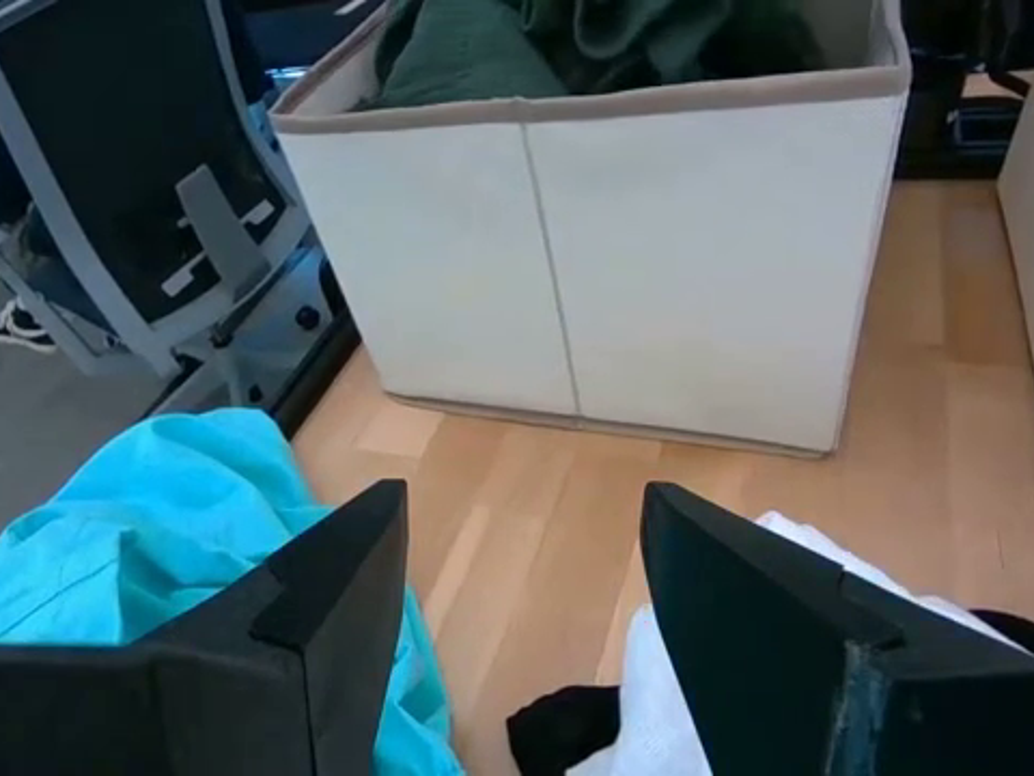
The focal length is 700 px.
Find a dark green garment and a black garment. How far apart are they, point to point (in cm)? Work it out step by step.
Dark green garment: pixel (468, 50), depth ≈ 35.2 cm
Black garment: pixel (563, 725), depth ≈ 29.3 cm
Difference in the image plane ≈ 31.6 cm
Depth difference = 35.2 − 29.3 = 5.9 cm
Distance = √(difference in the image plane² + depth difference²) = √(31.6² + 5.9²) = 32.1 cm
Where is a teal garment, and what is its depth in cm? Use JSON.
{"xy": [186, 503], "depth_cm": 39.1}
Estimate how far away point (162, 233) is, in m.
1.333
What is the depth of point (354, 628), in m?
0.075
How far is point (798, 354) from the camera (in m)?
0.330
